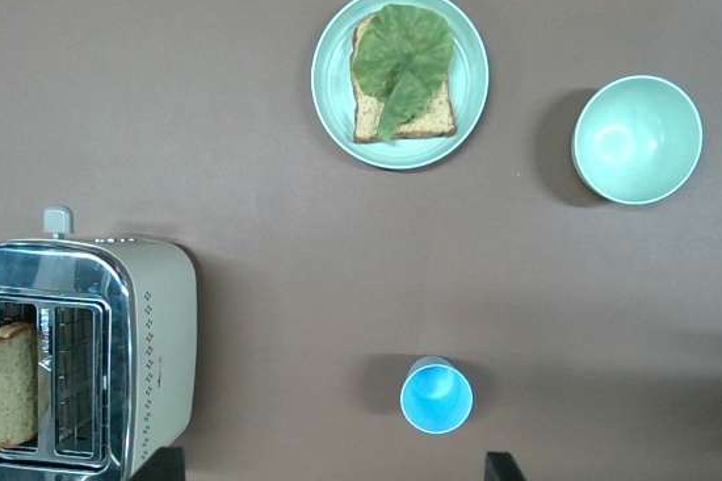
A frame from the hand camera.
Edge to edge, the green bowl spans 131 mm.
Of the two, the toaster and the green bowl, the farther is the green bowl.
